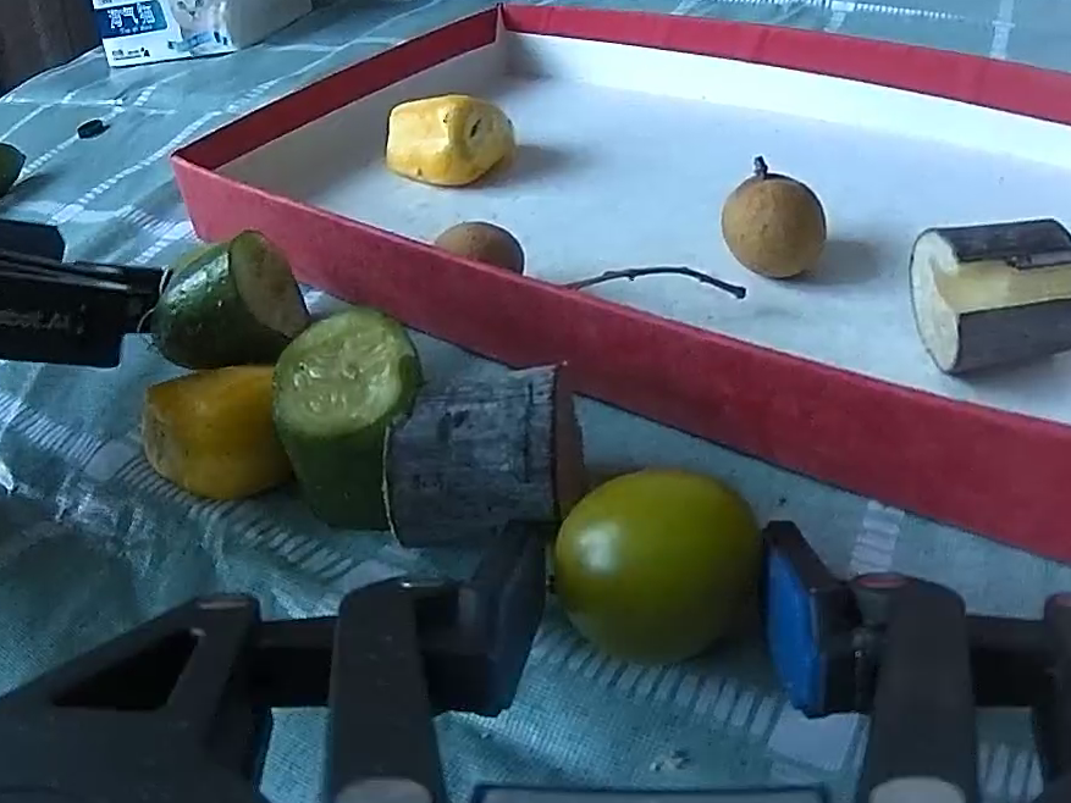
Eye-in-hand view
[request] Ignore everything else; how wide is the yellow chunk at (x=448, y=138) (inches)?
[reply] Edge to edge, the yellow chunk at (x=448, y=138) spans 1.3in.
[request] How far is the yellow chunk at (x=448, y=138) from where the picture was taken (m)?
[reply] The yellow chunk at (x=448, y=138) has a depth from the camera of 0.299m.
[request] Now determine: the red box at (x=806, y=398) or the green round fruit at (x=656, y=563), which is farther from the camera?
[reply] Between the red box at (x=806, y=398) and the green round fruit at (x=656, y=563), the greater distance from the camera belongs to the red box.
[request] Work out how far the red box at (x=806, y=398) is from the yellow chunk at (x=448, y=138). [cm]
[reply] Taking depth into account, the red box at (x=806, y=398) and the yellow chunk at (x=448, y=138) are 17.8cm apart.
